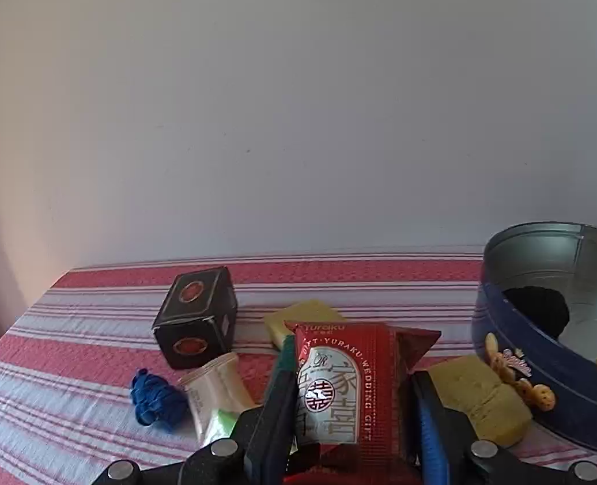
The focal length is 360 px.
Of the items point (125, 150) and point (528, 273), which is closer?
point (528, 273)

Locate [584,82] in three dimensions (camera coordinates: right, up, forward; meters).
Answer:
(0.348, 0.225, 0.308)

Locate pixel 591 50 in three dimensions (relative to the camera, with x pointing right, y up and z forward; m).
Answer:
(0.354, 0.270, 0.287)

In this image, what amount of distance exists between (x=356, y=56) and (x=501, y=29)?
0.177 m

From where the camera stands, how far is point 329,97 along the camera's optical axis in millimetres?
381

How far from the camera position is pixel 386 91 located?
0.369 m

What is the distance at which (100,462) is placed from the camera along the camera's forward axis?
0.190 m

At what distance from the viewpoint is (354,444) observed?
0.275ft

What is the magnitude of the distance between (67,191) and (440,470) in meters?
0.594

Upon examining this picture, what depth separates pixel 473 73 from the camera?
34.1cm

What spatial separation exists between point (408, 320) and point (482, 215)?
0.205 meters

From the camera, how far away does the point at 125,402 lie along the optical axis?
0.247 metres

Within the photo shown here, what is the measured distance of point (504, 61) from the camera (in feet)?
1.070

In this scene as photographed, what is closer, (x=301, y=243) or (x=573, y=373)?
(x=573, y=373)

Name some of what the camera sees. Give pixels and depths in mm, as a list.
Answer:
- table [59, 353]: 315 mm
- red Yuraku packet [347, 388]: 94 mm

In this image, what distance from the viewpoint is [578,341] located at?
22.9 cm

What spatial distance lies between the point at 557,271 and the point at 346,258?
10.10 inches

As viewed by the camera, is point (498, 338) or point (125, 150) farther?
point (125, 150)
